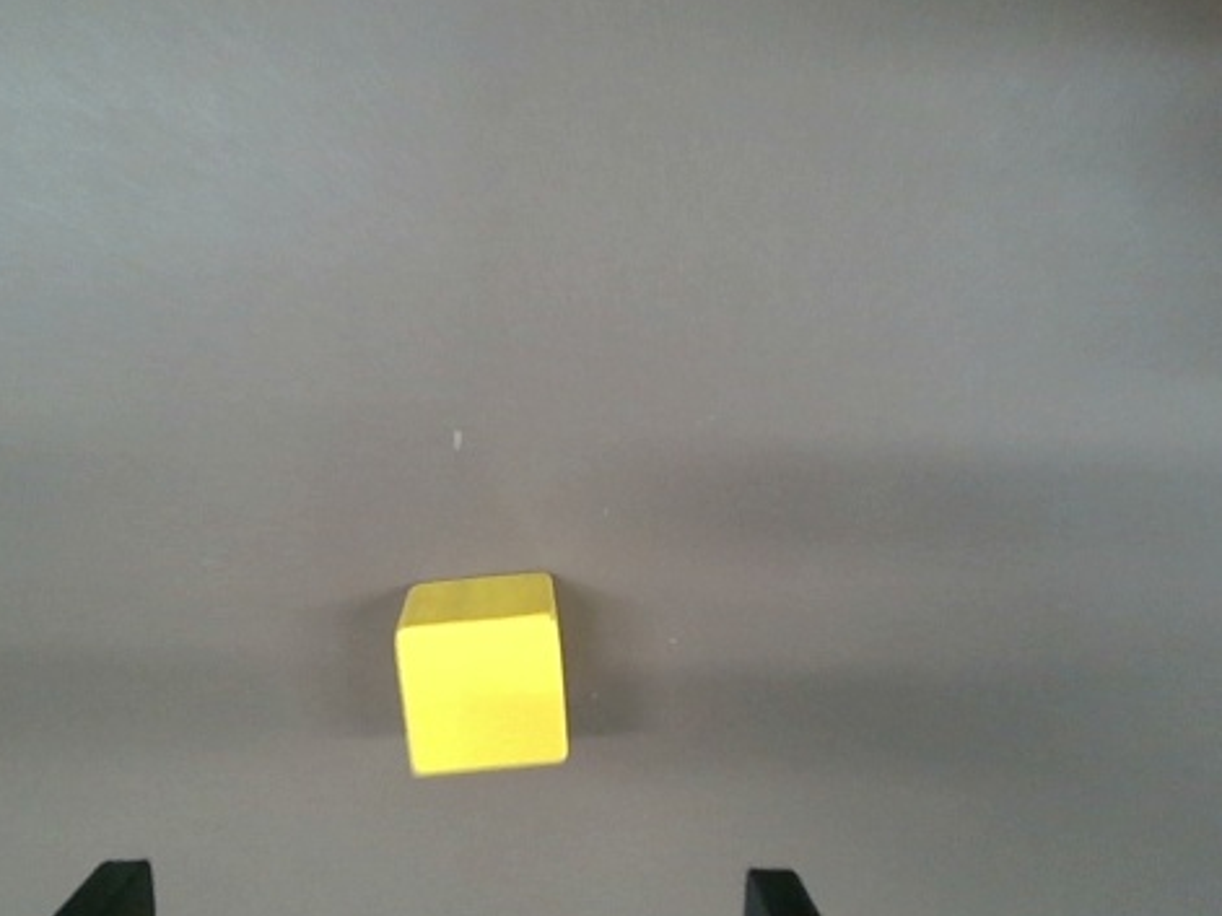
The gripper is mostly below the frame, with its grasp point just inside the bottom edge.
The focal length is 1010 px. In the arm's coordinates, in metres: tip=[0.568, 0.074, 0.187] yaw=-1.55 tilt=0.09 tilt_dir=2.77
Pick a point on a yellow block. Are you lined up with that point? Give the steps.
Yellow block: pixel (486, 670)
Where the gripper would land: (502, 626)
Offset right in the picture ≈ -0.005 m
Offset up in the picture ≈ -0.014 m
Picture right, in the arm's axes = (cos(yaw), sin(yaw)) = (cos(-1.55), sin(-1.55)) = (0.021, -1.000)
Picture up, in the arm's axes = (-sin(yaw), cos(yaw)) = (1.000, 0.021)
Move = offset right * picture right + offset up * picture up = -0.005 * (0.021, -1.000) + (-0.014) * (1.000, 0.021) = (-0.014, 0.005) m
Goal = tip + move = (0.568, 0.074) + (-0.014, 0.005) = (0.554, 0.079) m
Length of the move = sqrt((-0.014)^2 + 0.005^2) = 0.015 m
Lined up (within 0.02 m)? 0.015 < 0.02, so yes
